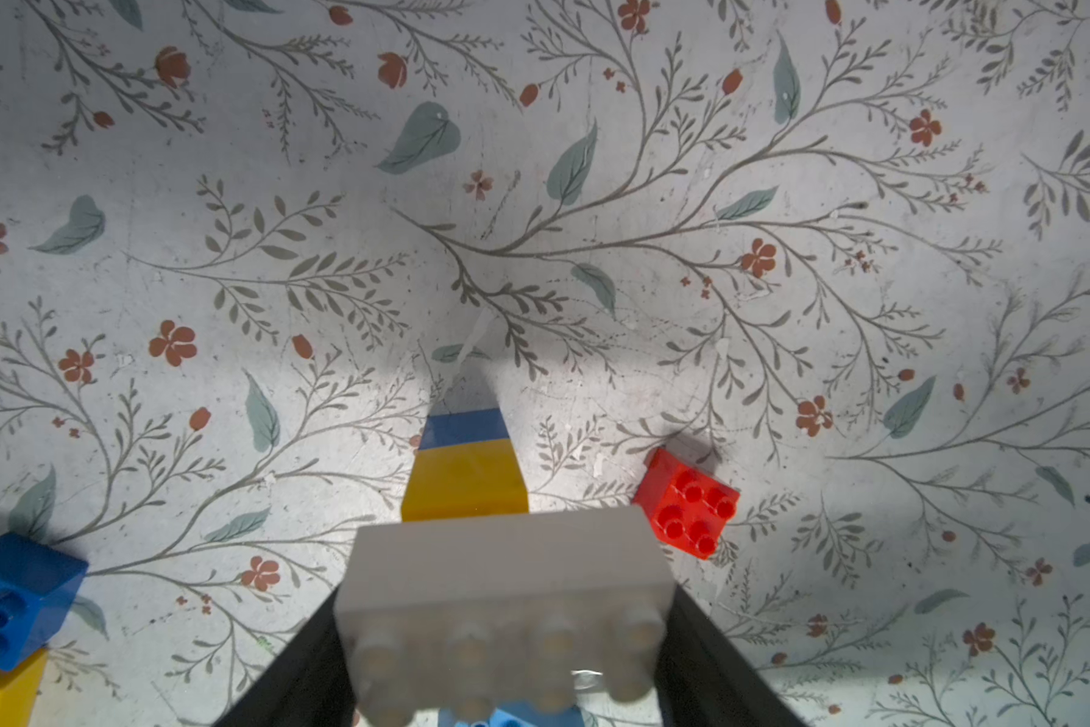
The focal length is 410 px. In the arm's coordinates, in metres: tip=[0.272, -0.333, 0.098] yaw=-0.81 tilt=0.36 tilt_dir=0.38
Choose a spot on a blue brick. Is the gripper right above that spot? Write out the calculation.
Blue brick: at (466, 420)
Spot straight below the gripper: (503, 593)
Error right in the picture ≈ -0.005 m
Error up in the picture ≈ 0.019 m
Picture right, in the arm's axes = (cos(yaw), sin(yaw)) = (cos(-0.81), sin(-0.81)) = (0.689, -0.724)
Picture up, in the arm's axes = (-sin(yaw), cos(yaw)) = (0.724, 0.689)
Move = error right * picture right + error up * picture up = -0.005 * (0.689, -0.724) + 0.019 * (0.724, 0.689) = (0.010, 0.017) m
Goal = tip + move = (0.272, -0.333) + (0.010, 0.017) = (0.282, -0.316) m
Length of the move = sqrt(0.010^2 + 0.017^2) = 0.01972 m
Lined up (within 0.02 m)? 0.01972 < 0.02, so yes
